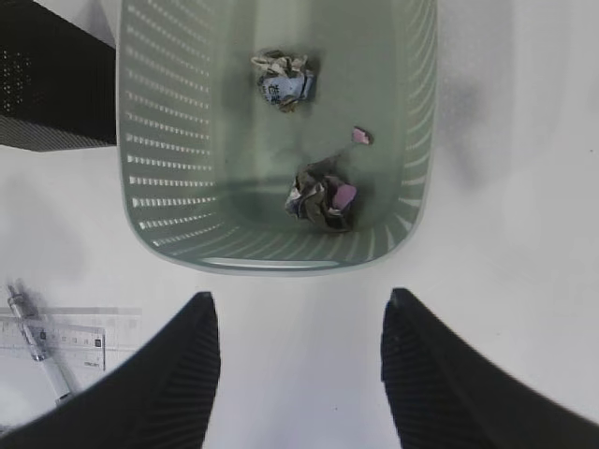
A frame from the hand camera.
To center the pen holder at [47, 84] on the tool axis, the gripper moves 14.2 cm to the left and 2.6 cm up.
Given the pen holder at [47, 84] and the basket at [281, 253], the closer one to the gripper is the basket.
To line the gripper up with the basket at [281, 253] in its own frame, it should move 0.6 cm to the left and 5.2 cm down.
